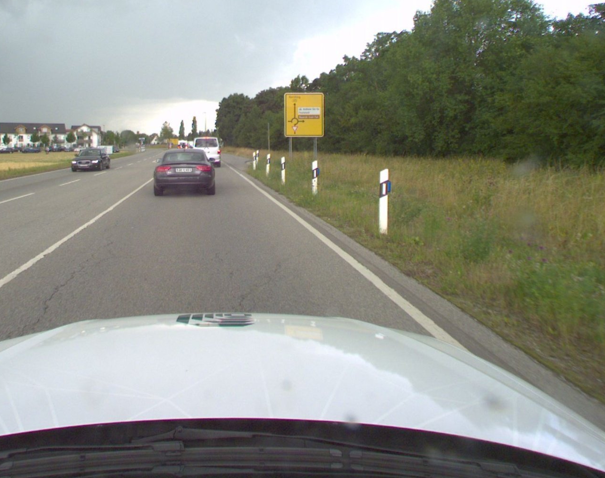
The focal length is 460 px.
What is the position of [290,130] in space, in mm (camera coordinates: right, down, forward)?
(-913, -7150, 30906)

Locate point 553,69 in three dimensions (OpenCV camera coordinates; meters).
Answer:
(8.94, -6.17, 18.04)

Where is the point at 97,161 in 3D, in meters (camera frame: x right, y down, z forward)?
(-12.76, -4.50, 26.52)

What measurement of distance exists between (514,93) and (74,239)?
797 inches

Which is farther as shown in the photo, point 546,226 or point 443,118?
point 443,118

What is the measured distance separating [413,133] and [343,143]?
47.9 ft

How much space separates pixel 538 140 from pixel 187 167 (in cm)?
1524

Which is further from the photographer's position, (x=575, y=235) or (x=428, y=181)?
(x=428, y=181)

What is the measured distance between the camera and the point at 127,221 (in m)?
8.77

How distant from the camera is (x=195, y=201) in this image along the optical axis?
11.9 metres

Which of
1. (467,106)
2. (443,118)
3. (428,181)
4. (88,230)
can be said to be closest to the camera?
(88,230)

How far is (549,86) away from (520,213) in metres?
10.3

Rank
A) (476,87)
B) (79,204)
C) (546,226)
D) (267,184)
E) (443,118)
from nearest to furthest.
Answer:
1. (546,226)
2. (79,204)
3. (267,184)
4. (476,87)
5. (443,118)

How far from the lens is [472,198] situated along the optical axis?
36.0ft

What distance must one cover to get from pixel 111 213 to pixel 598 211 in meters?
8.82

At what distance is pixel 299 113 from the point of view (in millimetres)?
30794

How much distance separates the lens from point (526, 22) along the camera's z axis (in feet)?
80.4

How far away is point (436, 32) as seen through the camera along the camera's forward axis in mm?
24882

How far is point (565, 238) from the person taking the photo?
315 inches

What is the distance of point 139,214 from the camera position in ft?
31.1

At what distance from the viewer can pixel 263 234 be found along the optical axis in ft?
24.8

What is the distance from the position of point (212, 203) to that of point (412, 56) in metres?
17.1
